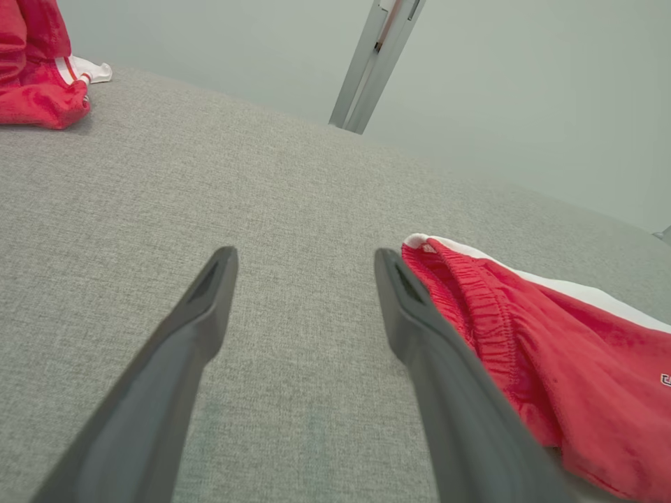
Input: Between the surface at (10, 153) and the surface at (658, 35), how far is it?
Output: around 1000 mm
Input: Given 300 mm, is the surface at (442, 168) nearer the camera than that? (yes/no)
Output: no
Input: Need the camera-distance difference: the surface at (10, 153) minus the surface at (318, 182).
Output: around -97 mm
